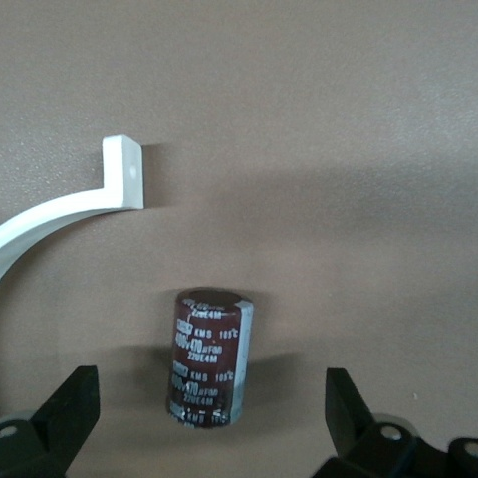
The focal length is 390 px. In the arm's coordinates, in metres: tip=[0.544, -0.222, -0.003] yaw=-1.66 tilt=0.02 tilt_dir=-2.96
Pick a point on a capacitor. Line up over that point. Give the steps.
Capacitor: at (209, 358)
Going straight down, the gripper lands at: (211, 389)
Error right in the picture ≈ 0.001 m
Error up in the picture ≈ 0.023 m
Picture right, in the arm's axes = (cos(yaw), sin(yaw)) = (cos(-1.66), sin(-1.66)) = (-0.089, -0.996)
Picture up, in the arm's axes = (-sin(yaw), cos(yaw)) = (0.996, -0.089)
Move = error right · picture right + error up · picture up = 0.001 · (-0.089, -0.996) + 0.023 · (0.996, -0.089) = (0.023, -0.003) m
New position = tip + move = (0.544, -0.222) + (0.023, -0.003) = (0.567, -0.225) m
Distance to move = √(0.023² + (-0.003)²) = 0.023 m
Lined up already (within 0.02 m)? 0.023 ≥ 0.02, so no
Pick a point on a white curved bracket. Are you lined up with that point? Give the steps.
White curved bracket: at (4, 248)
Going straight down, the gripper lands at: (211, 389)
Error right in the picture ≈ -0.072 m
Error up in the picture ≈ 0.064 m
Picture right, in the arm's axes = (cos(yaw), sin(yaw)) = (cos(-1.66), sin(-1.66)) = (-0.089, -0.996)
Picture up, in the arm's axes = (-sin(yaw), cos(yaw)) = (0.996, -0.089)
Move = error right · picture right + error up · picture up = -0.072 · (-0.089, -0.996) + 0.064 · (0.996, -0.089) = (0.070, 0.066) m
New position = tip + move = (0.544, -0.222) + (0.070, 0.066) = (0.614, -0.156) m
Distance to move = √(0.070² + 0.066²) = 0.096 m
Lined up (within 0.02 m)? 0.096 ≥ 0.02, so no
